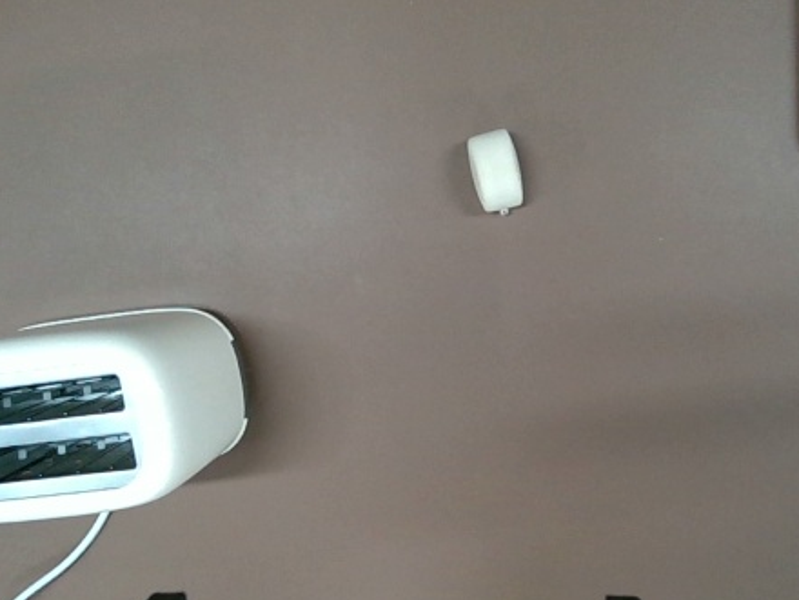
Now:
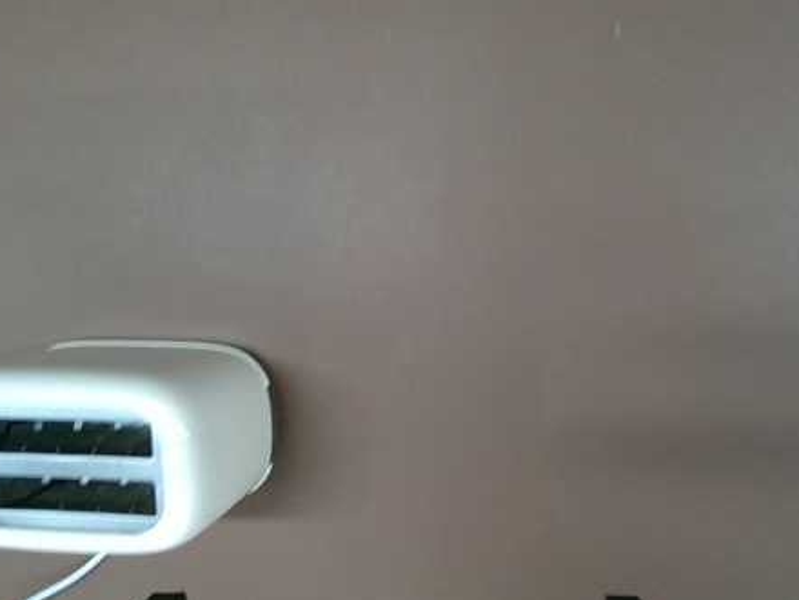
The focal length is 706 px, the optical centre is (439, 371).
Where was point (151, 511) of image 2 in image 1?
[131, 465]
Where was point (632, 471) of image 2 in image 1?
[599, 375]
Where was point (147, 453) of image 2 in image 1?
[120, 408]
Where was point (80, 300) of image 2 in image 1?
[34, 284]
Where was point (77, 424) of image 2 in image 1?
[46, 395]
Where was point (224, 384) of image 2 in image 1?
[189, 335]
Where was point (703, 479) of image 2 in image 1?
[667, 372]
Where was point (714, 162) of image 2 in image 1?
[635, 63]
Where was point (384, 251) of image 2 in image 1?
[328, 193]
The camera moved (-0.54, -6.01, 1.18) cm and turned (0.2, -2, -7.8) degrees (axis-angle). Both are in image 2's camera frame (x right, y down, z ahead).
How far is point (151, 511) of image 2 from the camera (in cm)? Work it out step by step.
Same point in image 1: (131, 465)
Lens distortion: small
Without the rotation = (131, 465) rotated by (-0.2, 2, 7.8) degrees = (150, 426)
Disparity in y = 426 − 511 = -85 px
Pixels from centre = 426 − 371 = 55 px
Depth = (focal length × move down − pixels from centre × move ahead) / disparity = (706 × (-6.01) − 55 × 1.18) / (-85) = (-4243.06 − 64.9) / (-85) = -4307.96 / (-85) = 50.7 cm
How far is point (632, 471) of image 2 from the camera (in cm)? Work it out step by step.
Same point in image 1: (599, 375)
Lens distortion: small
Without the rotation = (599, 375) rotated by (-0.2, 2, 7.8) degrees = (623, 401)
Disparity in y = 401 − 471 = -70 px
Pixels from centre = 401 − 371 = 30 px
Depth = (focal length × move down − pixels from centre × move ahead) / disparity = (706 × (-6.01) − 30 × 1.18) / (-70) = (-4243.06 − 35.4) / (-70) = -4278.46 / (-70) = 61.1 cm
